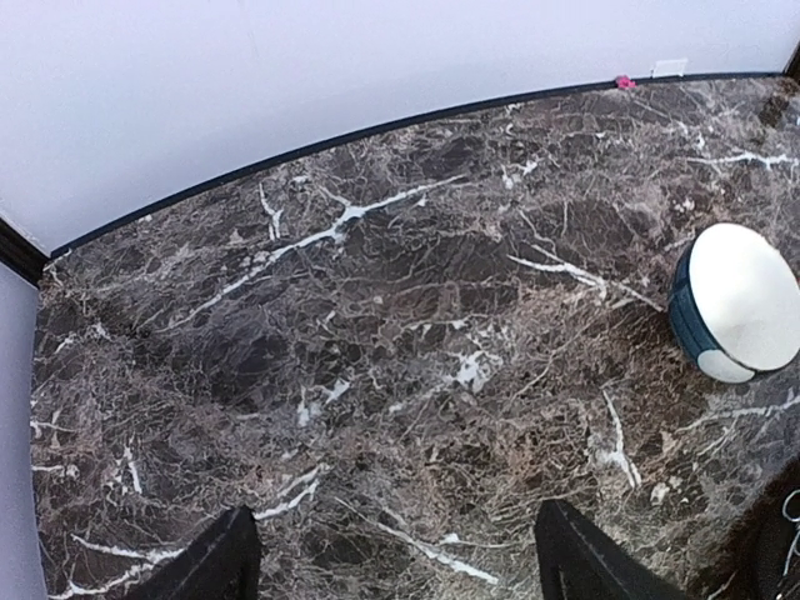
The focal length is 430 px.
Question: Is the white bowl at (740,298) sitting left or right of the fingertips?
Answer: Pretty sure it's right.

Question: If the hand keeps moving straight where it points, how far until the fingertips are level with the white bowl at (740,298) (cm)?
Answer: Roughly 17.3 centimeters.

